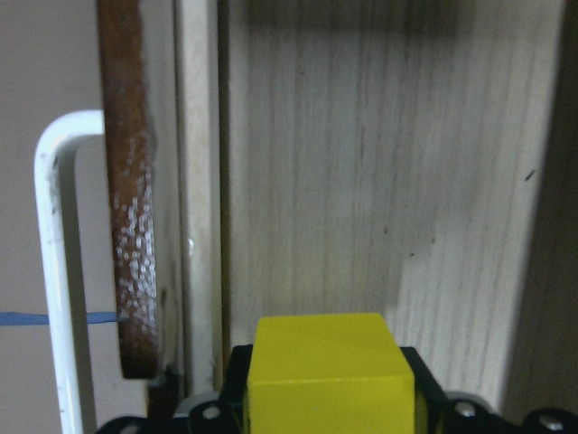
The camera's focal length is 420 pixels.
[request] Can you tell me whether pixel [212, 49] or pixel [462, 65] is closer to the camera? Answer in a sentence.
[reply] Pretty sure it's pixel [212, 49].
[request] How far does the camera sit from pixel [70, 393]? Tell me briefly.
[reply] About 14 cm.
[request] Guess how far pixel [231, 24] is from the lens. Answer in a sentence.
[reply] I'd estimate 14 cm.
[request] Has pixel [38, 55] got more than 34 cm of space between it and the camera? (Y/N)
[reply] N
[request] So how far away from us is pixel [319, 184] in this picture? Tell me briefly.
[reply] Roughly 16 cm from the viewpoint.
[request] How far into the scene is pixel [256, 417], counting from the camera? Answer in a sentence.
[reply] Its depth is about 12 cm.
